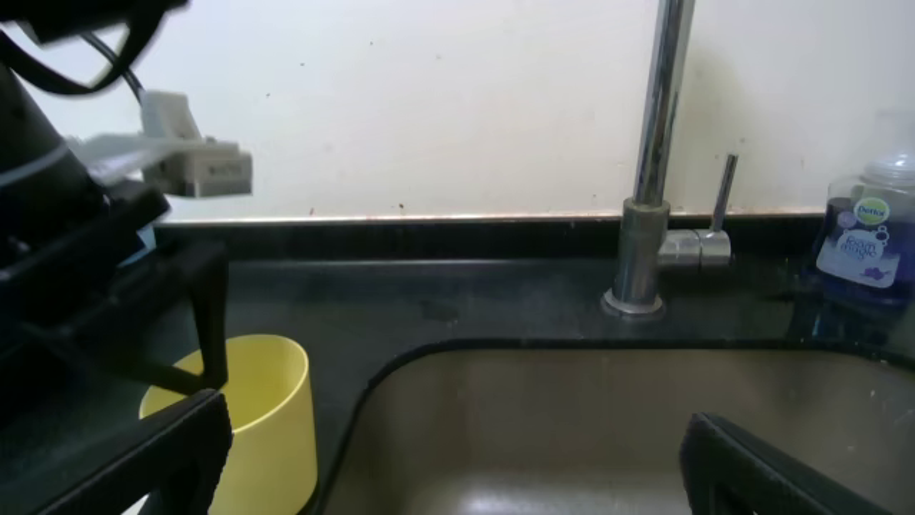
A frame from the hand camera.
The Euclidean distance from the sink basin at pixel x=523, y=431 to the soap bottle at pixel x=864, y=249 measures 354 mm.
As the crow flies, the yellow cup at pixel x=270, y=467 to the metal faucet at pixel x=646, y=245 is 323 mm.
